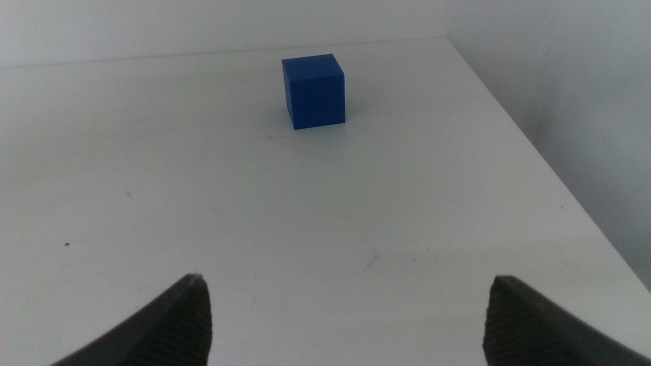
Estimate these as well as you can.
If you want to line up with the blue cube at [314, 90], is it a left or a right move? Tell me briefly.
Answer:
To bring the tool in line with the blue cube at [314, 90], nudge it left.
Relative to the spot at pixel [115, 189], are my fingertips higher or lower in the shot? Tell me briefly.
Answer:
The fingertips are lower in the shot.
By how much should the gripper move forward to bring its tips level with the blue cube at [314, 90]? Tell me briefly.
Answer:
To be level with the blue cube at [314, 90], the gripper must still advance 32.8 cm.
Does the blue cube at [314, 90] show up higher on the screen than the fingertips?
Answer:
Yes.
